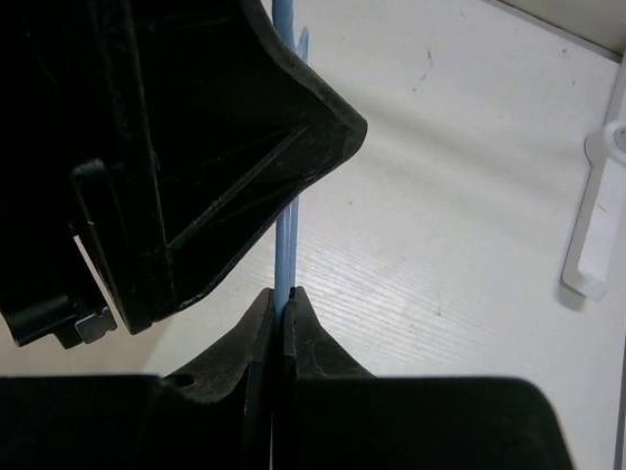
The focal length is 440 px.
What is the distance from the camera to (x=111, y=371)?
0.311 metres

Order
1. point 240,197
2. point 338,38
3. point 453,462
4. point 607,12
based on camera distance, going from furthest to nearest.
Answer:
1. point 607,12
2. point 338,38
3. point 240,197
4. point 453,462

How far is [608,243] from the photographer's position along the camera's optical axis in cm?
42.1

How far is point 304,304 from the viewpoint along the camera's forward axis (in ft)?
0.411

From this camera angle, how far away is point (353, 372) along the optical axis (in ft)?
0.259

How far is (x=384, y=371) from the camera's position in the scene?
14.09 inches

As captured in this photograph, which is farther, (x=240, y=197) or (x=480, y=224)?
(x=480, y=224)

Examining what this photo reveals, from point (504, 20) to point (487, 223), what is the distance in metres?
0.272

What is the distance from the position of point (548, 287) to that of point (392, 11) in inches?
13.31

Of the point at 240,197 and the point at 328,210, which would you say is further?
the point at 328,210

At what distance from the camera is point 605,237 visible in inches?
16.66

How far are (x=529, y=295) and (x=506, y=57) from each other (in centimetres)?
27.8

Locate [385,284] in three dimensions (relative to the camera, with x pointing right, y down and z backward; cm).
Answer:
(6.3, 4.3, -38.4)

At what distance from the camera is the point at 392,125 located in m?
0.444

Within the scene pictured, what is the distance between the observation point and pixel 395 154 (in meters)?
0.433

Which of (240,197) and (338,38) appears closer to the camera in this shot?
(240,197)

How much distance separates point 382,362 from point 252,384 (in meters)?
0.306

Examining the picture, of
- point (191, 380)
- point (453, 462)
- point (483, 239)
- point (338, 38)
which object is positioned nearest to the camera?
point (453, 462)

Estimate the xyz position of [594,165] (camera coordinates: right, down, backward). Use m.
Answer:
(0.297, -0.073, -0.471)

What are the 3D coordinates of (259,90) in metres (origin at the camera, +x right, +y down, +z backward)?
(-0.011, -0.030, -0.092)

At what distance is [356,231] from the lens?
0.396 meters

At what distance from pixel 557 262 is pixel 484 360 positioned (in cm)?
12.8

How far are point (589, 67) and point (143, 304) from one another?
609 mm
